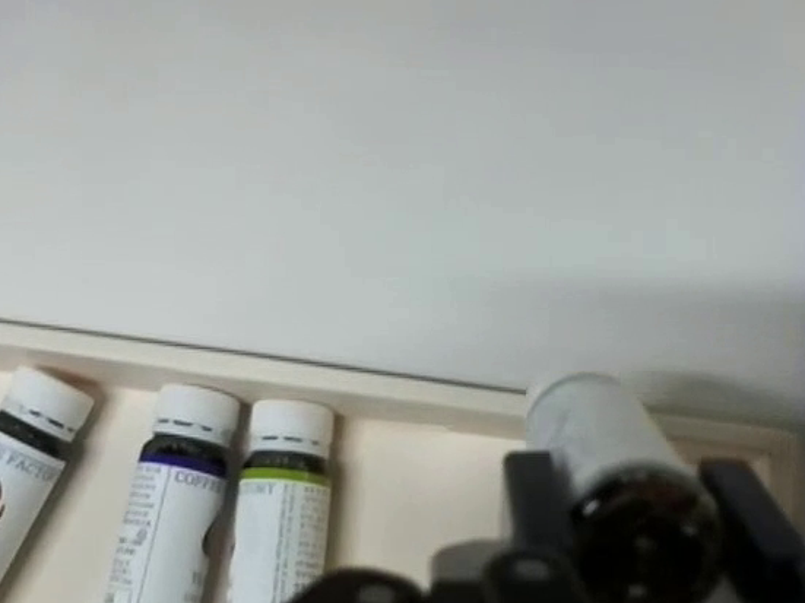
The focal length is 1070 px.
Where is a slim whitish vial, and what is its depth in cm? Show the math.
Location: (279, 524)
Endpoints: (233, 519), (328, 531)
Apparent size = sqrt((328 - 233)**2 + (531 - 519)**2) = 96 px
Actual size ~ 2.4 cm
Distance = focal length * actual size / apparent size = 1070 * 2.4 / 96 = 26.8 cm
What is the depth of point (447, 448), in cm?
28.9
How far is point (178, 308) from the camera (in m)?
0.308
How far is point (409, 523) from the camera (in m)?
0.286
